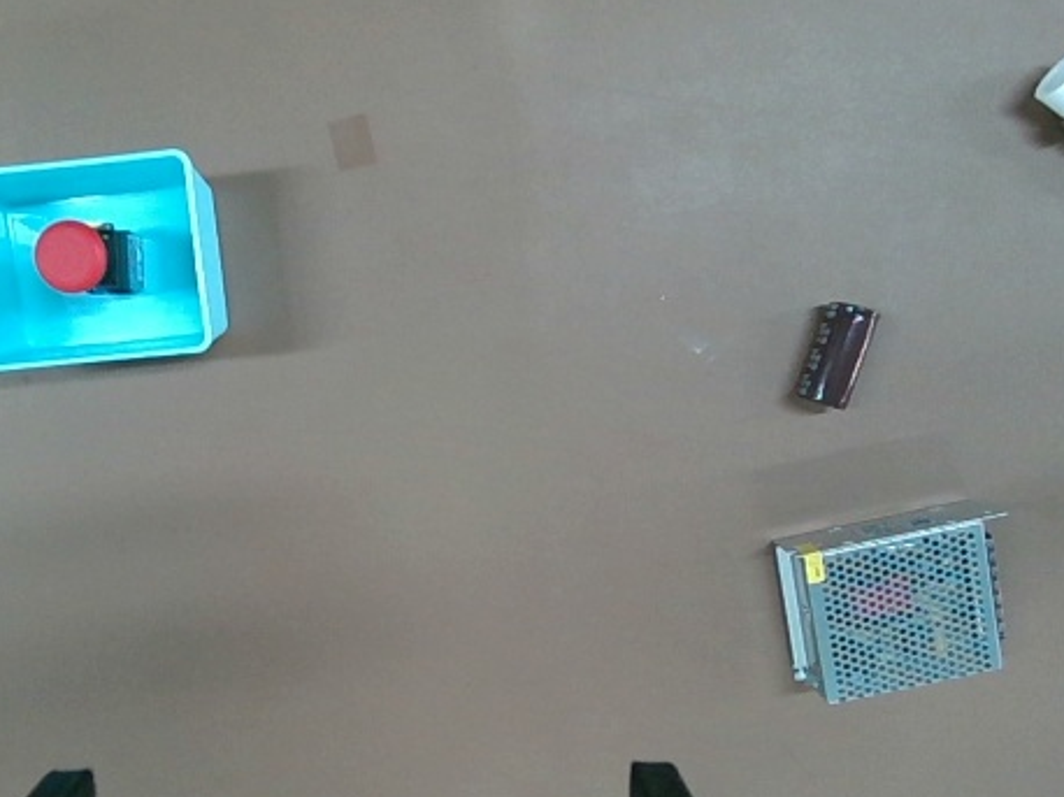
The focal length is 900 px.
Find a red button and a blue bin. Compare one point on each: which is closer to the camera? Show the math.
Red button: pixel (70, 249), depth ~ 47.7 cm
Blue bin: pixel (12, 321), depth ~ 54.8 cm
Compare the depths: 47.7 < 54.8
Closer to the camera: red button
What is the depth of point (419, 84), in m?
0.537
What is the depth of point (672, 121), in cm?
53.7
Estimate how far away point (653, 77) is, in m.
0.534
